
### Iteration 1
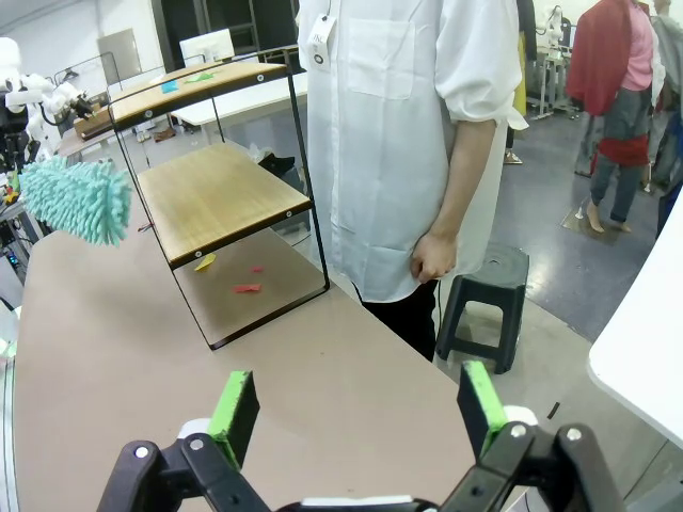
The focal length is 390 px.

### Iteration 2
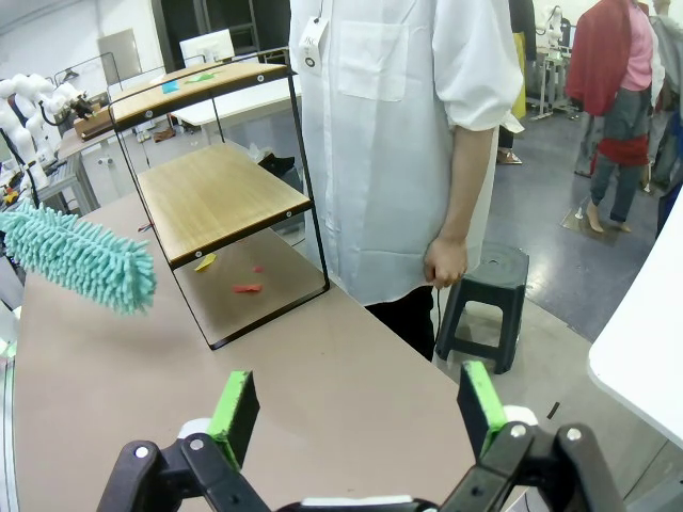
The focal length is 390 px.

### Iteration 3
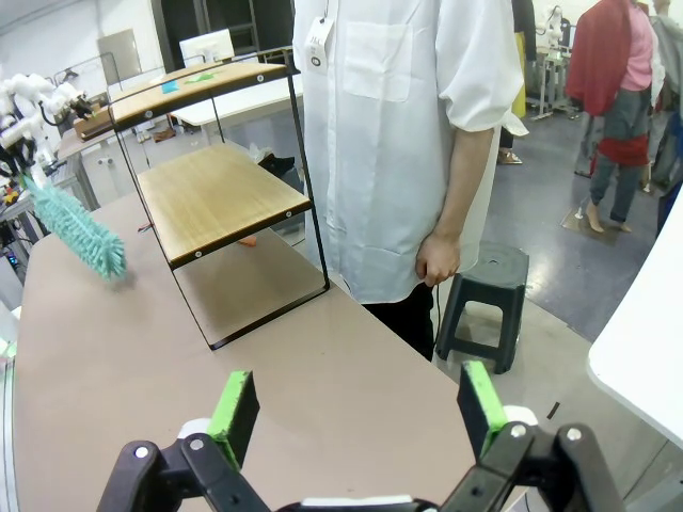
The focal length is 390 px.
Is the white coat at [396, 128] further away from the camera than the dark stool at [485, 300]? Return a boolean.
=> False
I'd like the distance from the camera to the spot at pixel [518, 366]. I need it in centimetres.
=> Approx. 141 centimeters.
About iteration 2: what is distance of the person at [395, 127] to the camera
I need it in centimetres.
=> Approx. 60 centimeters.
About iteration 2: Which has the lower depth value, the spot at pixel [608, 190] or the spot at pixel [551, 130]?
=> The spot at pixel [608, 190].
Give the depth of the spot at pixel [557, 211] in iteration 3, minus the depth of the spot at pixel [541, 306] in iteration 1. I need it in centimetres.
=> 62 centimeters.
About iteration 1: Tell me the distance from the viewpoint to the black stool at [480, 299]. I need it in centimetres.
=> Approx. 131 centimeters.
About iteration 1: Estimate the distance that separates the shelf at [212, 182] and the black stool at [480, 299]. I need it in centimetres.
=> Approx. 104 centimeters.
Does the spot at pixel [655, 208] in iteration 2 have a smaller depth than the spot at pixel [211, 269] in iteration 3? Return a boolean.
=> False
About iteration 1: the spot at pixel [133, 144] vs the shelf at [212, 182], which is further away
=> The spot at pixel [133, 144].
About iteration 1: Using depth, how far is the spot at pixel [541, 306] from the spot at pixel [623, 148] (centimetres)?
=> Approx. 108 centimeters.
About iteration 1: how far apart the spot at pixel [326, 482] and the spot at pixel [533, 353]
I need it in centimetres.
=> Approx. 137 centimeters.
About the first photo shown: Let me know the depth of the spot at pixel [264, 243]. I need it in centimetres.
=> Approx. 74 centimeters.
